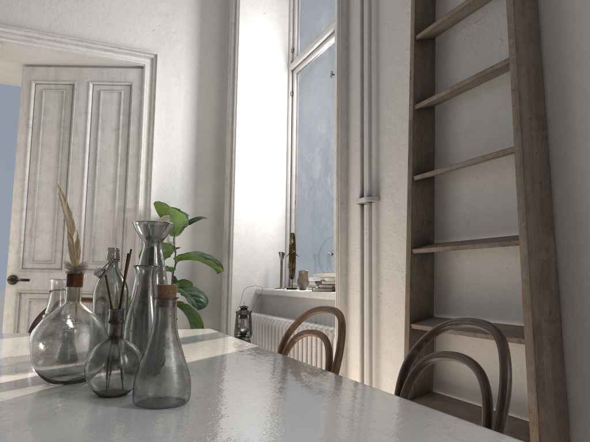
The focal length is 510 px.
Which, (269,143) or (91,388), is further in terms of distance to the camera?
(269,143)

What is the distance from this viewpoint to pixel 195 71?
454cm

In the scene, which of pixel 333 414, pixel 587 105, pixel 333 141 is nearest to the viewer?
pixel 333 414

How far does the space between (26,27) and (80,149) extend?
1.01m

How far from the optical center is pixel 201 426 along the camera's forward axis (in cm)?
78

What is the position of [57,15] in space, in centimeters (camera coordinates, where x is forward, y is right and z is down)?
(412, -192, -169)

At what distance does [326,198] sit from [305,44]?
1445 millimetres

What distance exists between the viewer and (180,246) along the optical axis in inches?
171

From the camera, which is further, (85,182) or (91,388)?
(85,182)

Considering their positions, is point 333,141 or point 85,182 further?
point 85,182

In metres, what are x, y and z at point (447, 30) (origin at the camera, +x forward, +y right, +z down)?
(1.83, 0.55, -0.70)

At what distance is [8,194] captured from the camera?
1577 inches

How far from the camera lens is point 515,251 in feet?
4.89

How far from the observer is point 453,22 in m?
1.74

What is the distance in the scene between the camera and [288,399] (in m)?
0.96

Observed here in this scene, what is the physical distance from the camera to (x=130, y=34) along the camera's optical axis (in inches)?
171

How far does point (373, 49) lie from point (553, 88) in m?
1.04

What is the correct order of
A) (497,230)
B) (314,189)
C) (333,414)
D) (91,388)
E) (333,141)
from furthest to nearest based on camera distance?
(314,189) → (333,141) → (497,230) → (91,388) → (333,414)

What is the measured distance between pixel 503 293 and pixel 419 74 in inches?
32.5

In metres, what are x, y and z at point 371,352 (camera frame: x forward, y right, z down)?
(2.11, 0.32, 0.53)

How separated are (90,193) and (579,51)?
383cm

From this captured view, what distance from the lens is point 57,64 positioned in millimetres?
4367

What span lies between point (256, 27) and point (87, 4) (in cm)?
139
